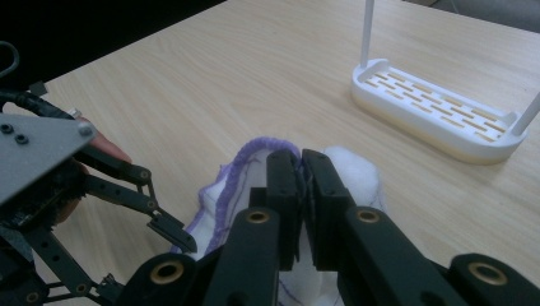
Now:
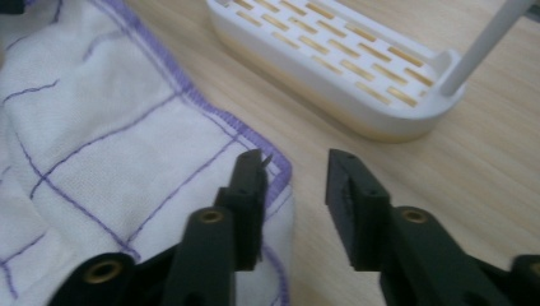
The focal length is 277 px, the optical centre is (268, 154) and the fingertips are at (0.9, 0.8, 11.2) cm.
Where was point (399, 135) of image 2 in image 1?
[485, 158]
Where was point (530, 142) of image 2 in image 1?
out of view
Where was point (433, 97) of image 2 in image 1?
[507, 136]
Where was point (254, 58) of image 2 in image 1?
[382, 114]
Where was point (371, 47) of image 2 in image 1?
[459, 110]
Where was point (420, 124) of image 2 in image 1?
[500, 150]
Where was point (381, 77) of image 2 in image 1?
[468, 126]
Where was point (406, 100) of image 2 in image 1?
[488, 139]
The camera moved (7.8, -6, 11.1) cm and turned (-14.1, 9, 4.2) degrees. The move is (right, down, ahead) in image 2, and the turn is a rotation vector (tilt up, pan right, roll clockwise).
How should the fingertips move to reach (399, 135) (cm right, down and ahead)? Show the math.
Same point in image 1: (485, 158)
Lens distortion: small
With the camera's turn undone = (485, 158) rotated by (14.1, -9, -4.2) degrees = (425, 78)
Disparity in y = 78 − 135 = -57 px
Pixels from centre = 78 − 154 = -76 px
Depth = (focal length × move down − pixels from centre × move ahead) ÷ disparity = (277 × (-6) − (-76) × 11.1) ÷ (-57) = (-1662 − (-843.6)) ÷ (-57) = -818.4 ÷ (-57) = 14.4 cm
Right of the camera = (x − centre x) × depth ÷ focal length = (399 − 268) × 14.4 ÷ 277 = 6.8 cm
Down from the camera = (y − centre y) × depth ÷ focal length = (135 − 154) × 14.4 ÷ 277 = -1.0 cm
From the fingertips = (right, down, depth) − fingertips = (6.8, -1.0, 14.4) − (0.9, 0.8, 11.2) = (5.9, -1.8, 3.2) cm
Between the fingers? no
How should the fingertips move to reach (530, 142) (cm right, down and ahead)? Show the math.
Same point in image 1: out of view, so can't triangulate
Depth by eye ≈ 15.0 cm
Right of the camera = (x − centre x) × depth ÷ focal length = (530 − 268) × 15.0 ÷ 277 = 14.2 cm
Down from the camera = (y − centre y) × depth ÷ focal length = (142 − 154) × 15.0 ÷ 277 = -0.6 cm
From the fingertips = (right, down, depth) − fingertips = (14.2, -0.6, 15.0) − (0.9, 0.8, 11.2) = (13.3, -1.4, 3.8) cm
Between the fingers? no
